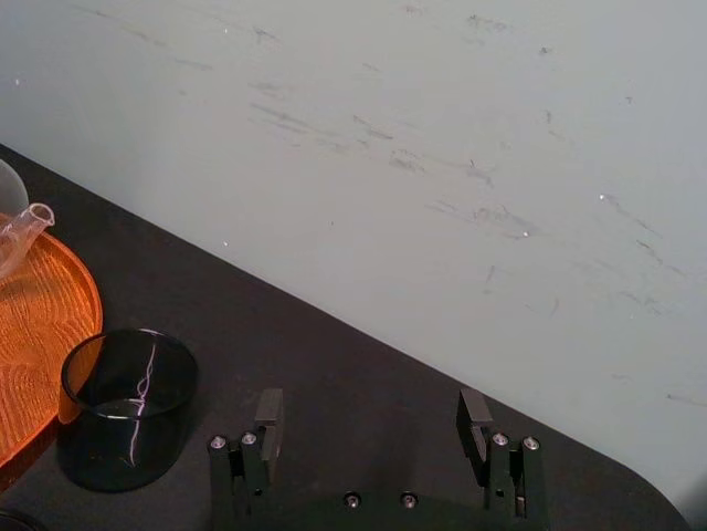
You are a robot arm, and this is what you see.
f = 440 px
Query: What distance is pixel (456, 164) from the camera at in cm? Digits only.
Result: 36.7
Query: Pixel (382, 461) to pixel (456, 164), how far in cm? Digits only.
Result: 24.2
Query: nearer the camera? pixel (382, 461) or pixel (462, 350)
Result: pixel (382, 461)
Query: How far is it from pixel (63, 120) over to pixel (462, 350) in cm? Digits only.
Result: 48.6
